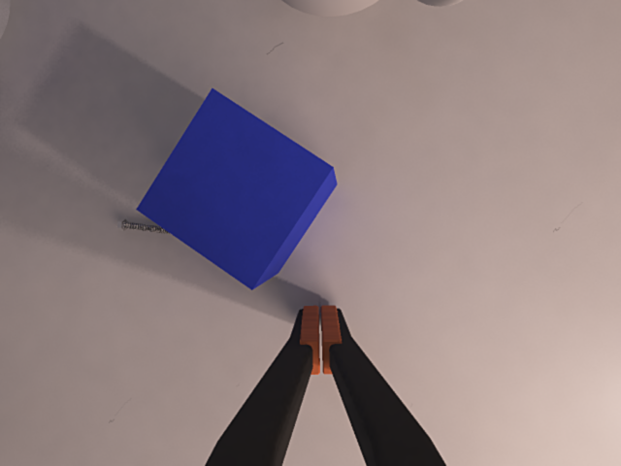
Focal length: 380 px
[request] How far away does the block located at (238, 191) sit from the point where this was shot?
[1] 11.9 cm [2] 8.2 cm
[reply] [1] 11.9 cm
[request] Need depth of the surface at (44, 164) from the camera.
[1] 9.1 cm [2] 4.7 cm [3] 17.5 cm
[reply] [3] 17.5 cm
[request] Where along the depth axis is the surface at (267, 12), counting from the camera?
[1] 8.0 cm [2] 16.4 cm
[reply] [2] 16.4 cm
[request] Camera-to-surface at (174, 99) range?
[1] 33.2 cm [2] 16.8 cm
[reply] [2] 16.8 cm
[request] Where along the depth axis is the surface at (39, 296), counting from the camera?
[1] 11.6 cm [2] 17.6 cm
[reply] [2] 17.6 cm
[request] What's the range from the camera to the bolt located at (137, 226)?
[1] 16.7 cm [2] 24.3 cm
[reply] [1] 16.7 cm
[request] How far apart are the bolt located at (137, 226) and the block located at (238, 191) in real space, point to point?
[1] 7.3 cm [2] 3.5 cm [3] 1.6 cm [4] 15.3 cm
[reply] [1] 7.3 cm
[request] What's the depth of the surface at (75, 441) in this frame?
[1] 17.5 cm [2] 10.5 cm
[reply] [1] 17.5 cm
